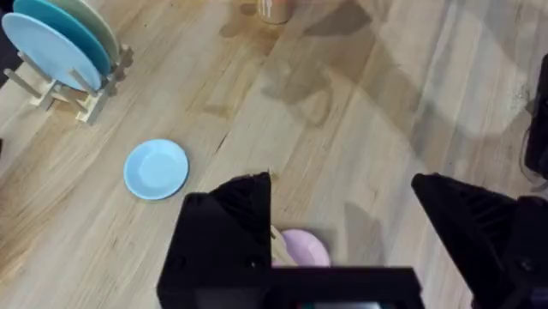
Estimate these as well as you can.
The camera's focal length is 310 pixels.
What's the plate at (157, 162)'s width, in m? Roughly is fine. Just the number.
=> 0.08
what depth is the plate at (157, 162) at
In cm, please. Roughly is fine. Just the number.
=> 40
